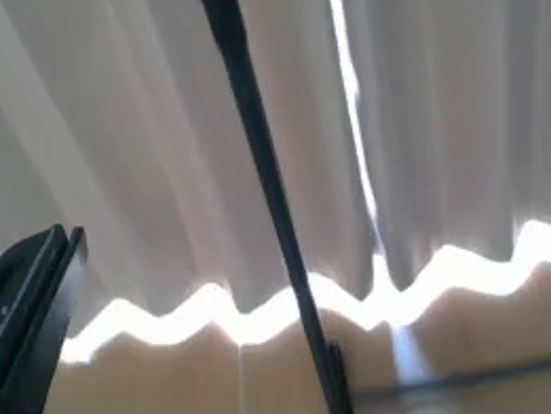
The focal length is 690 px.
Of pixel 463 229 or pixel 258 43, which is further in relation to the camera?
pixel 463 229

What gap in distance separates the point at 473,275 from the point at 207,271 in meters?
0.470

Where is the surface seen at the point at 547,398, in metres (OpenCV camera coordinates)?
(0.424, 0.299, 1.047)

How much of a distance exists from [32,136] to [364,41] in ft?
1.553

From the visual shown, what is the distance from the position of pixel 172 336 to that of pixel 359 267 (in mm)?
378

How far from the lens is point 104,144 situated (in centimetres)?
99.4

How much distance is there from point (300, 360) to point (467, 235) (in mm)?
357

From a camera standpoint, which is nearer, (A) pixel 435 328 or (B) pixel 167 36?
(B) pixel 167 36

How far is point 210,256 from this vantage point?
1164 mm

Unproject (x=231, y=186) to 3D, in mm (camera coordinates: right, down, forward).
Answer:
(-69, -28, 1043)

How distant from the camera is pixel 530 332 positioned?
112.7 cm

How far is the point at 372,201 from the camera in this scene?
108.7cm

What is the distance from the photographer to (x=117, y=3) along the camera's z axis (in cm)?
83.2

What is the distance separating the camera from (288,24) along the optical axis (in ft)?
2.903

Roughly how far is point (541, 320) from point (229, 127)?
613 mm

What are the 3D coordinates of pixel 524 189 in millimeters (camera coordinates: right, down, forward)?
(396, -28, 1105)

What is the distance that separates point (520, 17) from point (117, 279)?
76.0cm

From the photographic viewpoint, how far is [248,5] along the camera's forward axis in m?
0.882

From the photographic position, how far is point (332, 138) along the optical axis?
0.997 meters

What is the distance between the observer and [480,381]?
1.089 meters
